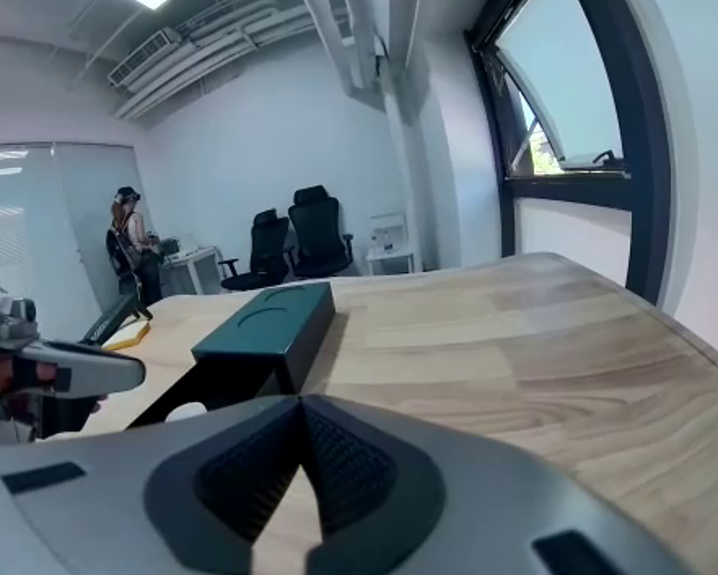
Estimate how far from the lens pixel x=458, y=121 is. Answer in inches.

Approx. 47.6 inches.

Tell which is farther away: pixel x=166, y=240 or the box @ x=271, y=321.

Pixel x=166, y=240.

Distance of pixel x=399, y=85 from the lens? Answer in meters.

Approx. 1.984 meters.

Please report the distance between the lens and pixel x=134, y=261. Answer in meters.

Approx. 1.783 meters.

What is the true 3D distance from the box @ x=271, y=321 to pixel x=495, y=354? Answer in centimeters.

Approx. 31.2 centimeters.

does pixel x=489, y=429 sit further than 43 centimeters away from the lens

No.

